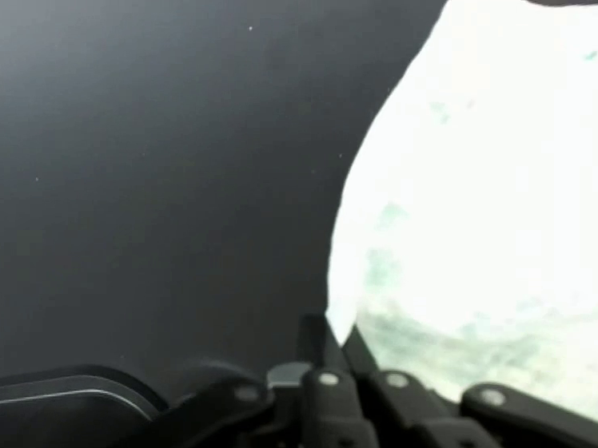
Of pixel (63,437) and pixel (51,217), pixel (63,437) is higher.
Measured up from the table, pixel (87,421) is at 3.7 centimetres.
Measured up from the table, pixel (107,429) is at 3.7 centimetres.
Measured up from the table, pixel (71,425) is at 4.6 centimetres.
